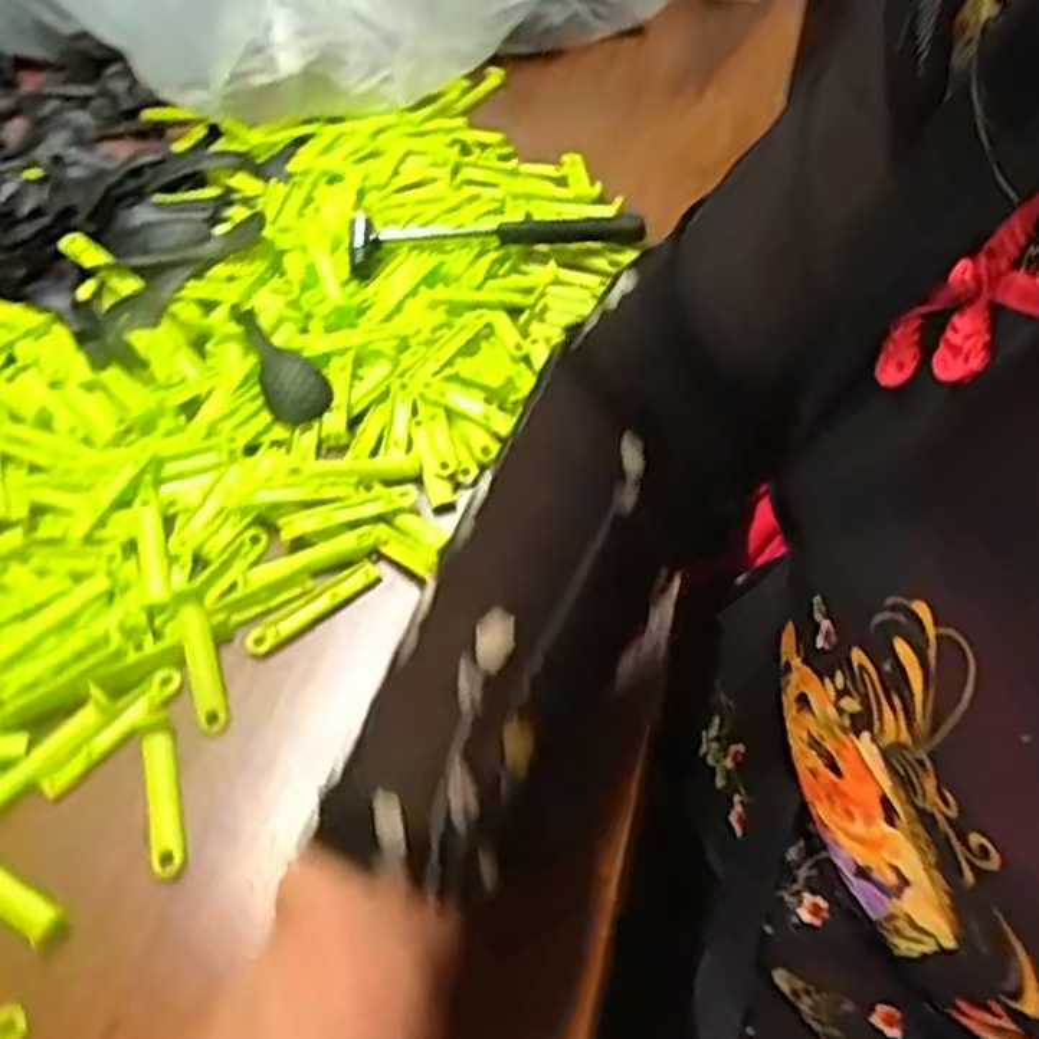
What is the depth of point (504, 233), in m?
0.663
